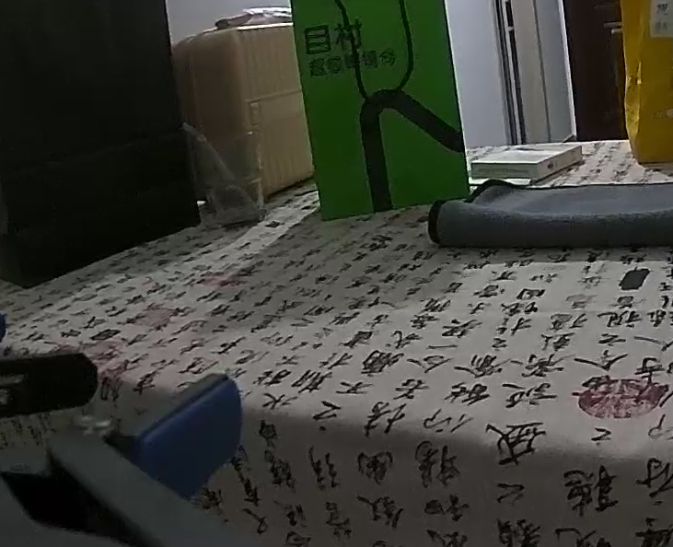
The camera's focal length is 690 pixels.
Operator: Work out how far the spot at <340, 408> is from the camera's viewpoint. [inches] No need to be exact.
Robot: around 14 in
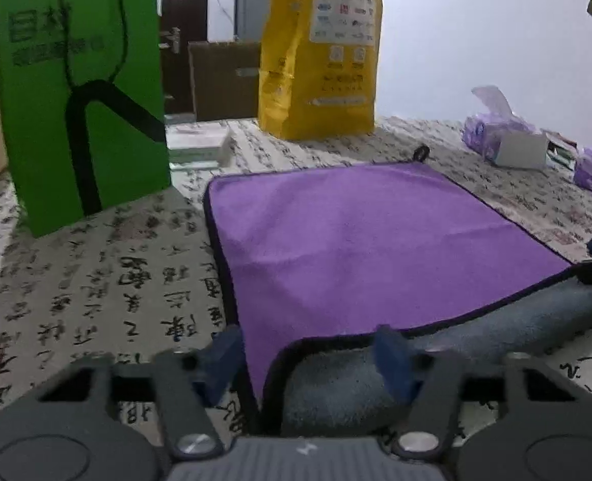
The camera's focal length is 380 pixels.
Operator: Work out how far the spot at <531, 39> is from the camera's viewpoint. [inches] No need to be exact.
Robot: around 32 in
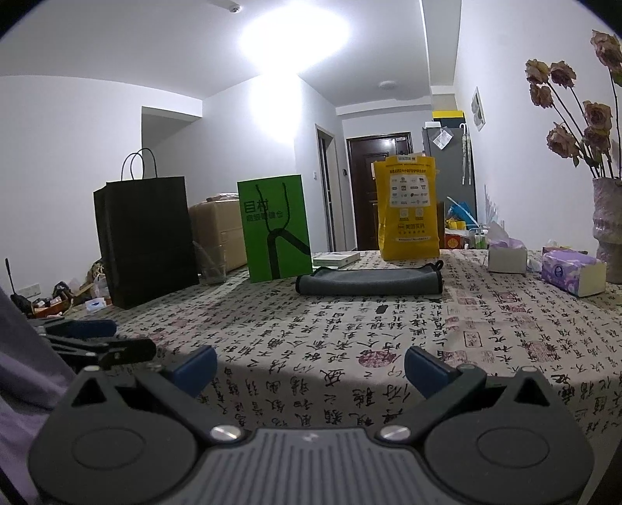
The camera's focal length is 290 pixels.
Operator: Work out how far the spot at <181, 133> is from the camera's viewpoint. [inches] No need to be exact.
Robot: around 139 in
